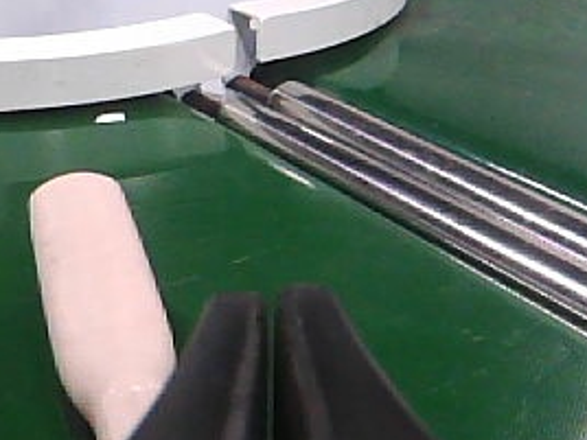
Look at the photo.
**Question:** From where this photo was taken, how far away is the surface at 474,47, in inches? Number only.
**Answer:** 31.7

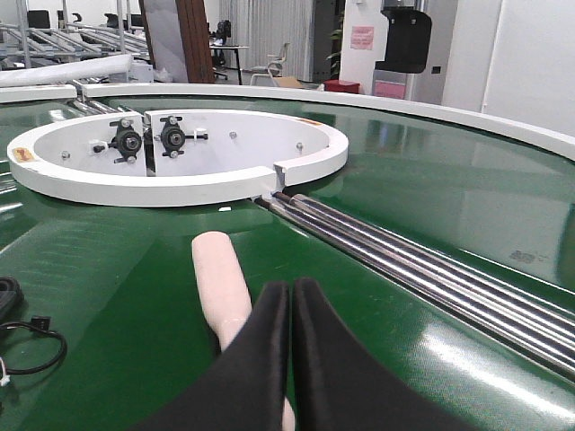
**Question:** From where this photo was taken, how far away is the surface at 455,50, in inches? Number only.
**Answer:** 133.2

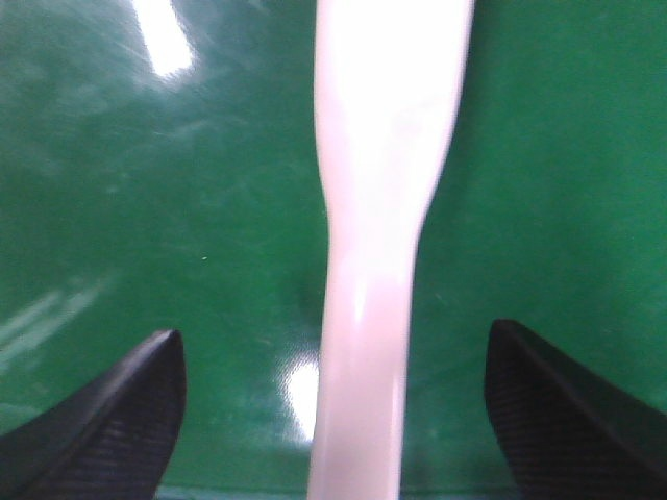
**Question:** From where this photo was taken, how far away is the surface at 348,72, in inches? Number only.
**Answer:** 5.3

